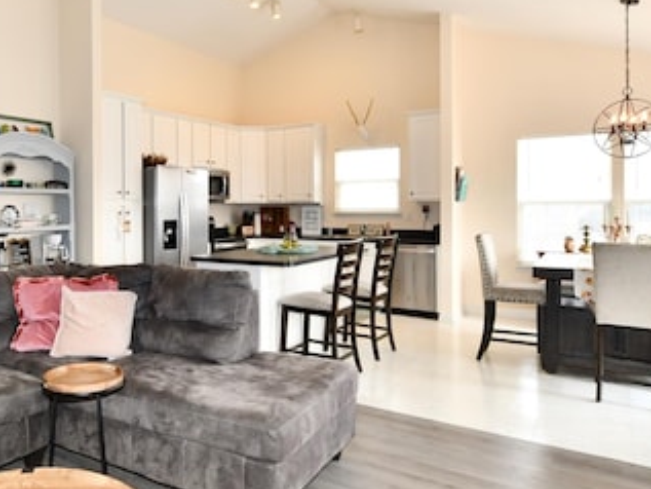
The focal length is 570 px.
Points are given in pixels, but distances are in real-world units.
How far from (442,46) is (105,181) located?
155 inches

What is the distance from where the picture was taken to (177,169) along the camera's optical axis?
6.12 m

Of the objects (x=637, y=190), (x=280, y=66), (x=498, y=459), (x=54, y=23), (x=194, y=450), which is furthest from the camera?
(x=280, y=66)

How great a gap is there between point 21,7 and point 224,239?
397 cm

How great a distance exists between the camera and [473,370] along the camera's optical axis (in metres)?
4.86

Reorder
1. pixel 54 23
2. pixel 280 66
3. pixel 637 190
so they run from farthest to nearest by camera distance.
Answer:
pixel 280 66 → pixel 637 190 → pixel 54 23

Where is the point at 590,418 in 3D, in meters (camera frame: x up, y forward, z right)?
(-1.05, 3.93, 1.56)

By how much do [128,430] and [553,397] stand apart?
296 centimetres

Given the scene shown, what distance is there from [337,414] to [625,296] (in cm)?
237

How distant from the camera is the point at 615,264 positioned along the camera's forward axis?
13.7 feet

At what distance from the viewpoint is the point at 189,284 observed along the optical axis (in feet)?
10.7

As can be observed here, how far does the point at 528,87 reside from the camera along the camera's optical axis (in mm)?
6758

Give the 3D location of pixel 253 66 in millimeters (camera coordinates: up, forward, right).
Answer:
(2693, 8424, -1136)

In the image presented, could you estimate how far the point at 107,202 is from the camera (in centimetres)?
530

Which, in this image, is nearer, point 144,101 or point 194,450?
point 194,450

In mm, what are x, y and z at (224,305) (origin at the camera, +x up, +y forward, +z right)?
(-332, 3141, -582)

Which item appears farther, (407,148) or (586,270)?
(407,148)

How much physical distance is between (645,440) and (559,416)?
0.45m

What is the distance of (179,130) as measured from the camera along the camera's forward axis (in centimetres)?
680

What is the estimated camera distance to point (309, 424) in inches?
99.0

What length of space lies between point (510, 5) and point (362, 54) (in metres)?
2.53

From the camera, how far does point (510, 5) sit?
5428 mm

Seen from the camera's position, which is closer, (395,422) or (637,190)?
(395,422)
